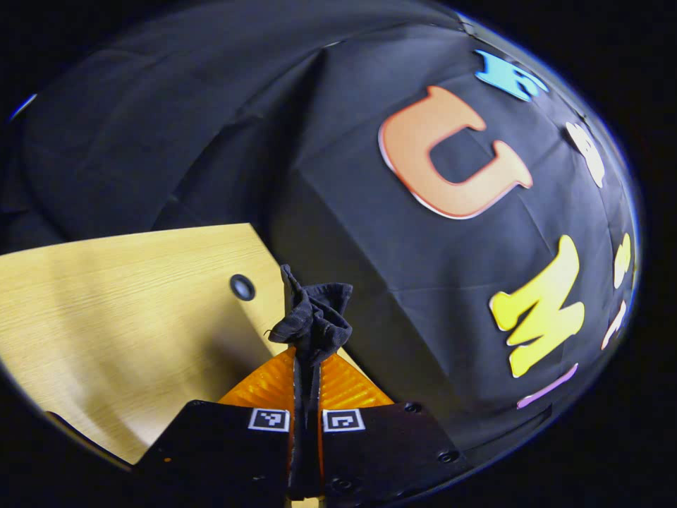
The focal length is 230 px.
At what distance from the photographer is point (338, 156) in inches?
14.56

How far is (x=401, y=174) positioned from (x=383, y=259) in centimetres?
17.2

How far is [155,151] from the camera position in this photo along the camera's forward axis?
13.78 inches

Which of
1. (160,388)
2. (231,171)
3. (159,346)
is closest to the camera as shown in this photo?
(160,388)

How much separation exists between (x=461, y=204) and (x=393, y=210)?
0.407 feet

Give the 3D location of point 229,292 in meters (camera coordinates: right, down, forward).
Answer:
(-0.190, 0.077, 0.357)

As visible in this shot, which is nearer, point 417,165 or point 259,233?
point 417,165

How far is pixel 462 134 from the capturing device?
30.3 centimetres

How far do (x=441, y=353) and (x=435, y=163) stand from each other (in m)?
0.42

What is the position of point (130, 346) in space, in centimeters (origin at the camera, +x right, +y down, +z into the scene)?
(-23.2, 12.2, 15.2)

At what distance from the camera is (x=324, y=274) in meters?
0.44

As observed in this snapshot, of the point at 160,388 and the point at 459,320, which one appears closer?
the point at 160,388

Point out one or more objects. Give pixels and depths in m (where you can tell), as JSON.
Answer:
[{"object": "counter", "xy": [109, 310]}, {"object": "jeans", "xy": [314, 321], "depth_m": 0.131}]

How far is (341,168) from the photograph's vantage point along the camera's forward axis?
0.38 meters

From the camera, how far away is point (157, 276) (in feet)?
0.81

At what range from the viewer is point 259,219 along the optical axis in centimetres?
47.5

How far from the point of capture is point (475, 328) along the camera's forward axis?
379 millimetres

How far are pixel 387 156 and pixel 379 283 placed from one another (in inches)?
10.09
